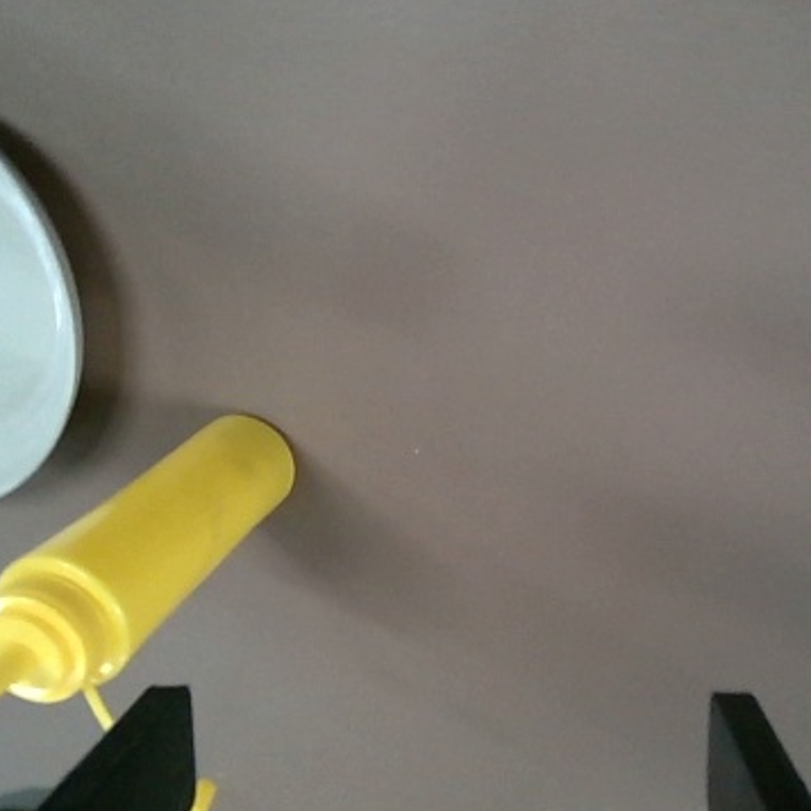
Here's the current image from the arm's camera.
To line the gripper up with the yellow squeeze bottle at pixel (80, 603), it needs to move 4.8 inches to the left.
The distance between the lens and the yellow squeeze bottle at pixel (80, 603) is 10.5 inches.
